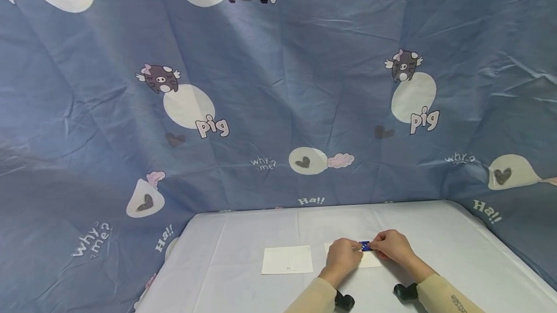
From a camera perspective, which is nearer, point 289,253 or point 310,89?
point 310,89

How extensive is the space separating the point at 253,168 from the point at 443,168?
0.605m

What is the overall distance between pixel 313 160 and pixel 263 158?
0.533 ft

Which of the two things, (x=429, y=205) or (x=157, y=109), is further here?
(x=429, y=205)

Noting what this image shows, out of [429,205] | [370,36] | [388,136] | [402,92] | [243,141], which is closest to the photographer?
[370,36]

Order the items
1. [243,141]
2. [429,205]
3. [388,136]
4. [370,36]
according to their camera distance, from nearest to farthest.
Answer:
[370,36], [388,136], [243,141], [429,205]

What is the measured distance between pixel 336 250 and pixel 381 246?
5.15 inches

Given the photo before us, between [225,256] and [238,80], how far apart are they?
56.7cm

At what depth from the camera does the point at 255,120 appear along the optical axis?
2.002ft

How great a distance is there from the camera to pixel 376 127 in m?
0.579

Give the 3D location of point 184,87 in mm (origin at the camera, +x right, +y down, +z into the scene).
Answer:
(-247, -203, 579)

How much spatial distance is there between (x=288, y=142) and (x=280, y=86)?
186 millimetres

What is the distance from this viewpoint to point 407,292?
48.4 centimetres

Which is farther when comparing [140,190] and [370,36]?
[140,190]

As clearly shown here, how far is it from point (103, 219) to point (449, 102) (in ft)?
2.930

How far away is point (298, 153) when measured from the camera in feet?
2.199

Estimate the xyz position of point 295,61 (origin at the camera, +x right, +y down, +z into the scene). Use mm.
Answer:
(40, -254, 521)

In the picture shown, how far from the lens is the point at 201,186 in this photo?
75.3 cm

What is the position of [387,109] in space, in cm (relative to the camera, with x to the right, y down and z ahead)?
(27.7, -13.2, 54.0)

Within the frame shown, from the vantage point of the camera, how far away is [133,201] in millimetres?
529

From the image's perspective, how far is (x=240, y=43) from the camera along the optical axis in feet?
1.608

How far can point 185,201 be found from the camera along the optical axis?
2.538ft

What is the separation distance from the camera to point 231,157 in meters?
0.710
